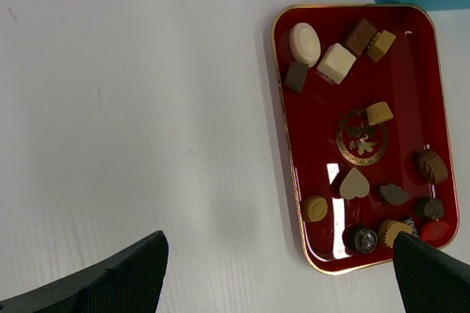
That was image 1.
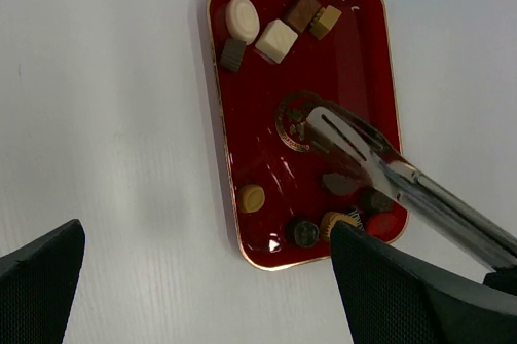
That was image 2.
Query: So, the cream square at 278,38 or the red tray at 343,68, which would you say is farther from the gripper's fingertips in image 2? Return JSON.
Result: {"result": "red tray"}
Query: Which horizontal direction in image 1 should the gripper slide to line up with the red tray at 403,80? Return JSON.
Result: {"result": "right"}
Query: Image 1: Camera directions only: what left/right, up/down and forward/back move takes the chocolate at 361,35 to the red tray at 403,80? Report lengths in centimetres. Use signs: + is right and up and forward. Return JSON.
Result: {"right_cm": 4.8, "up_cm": -3.2, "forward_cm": 3.0}
